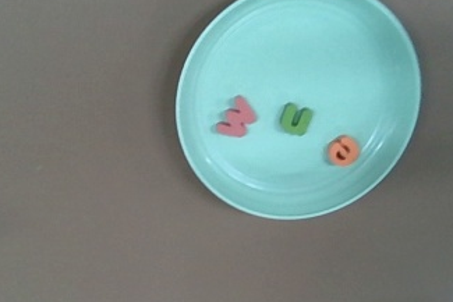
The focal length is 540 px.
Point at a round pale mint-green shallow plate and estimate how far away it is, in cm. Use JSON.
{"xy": [317, 45], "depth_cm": 43.6}
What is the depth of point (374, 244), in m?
0.523
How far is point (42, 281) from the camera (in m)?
0.530
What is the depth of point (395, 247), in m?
0.524
